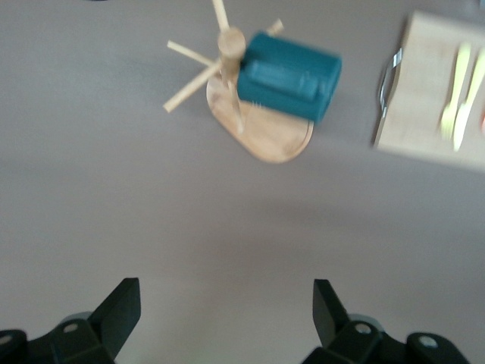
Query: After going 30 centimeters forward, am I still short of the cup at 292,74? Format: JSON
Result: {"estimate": false}
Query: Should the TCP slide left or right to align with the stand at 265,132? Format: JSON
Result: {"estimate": "right"}
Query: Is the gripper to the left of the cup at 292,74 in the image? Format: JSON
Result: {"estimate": true}
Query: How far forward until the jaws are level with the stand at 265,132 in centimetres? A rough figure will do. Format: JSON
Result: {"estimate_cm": 40}
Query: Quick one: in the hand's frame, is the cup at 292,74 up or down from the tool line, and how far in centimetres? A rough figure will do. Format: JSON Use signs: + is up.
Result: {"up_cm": 16}
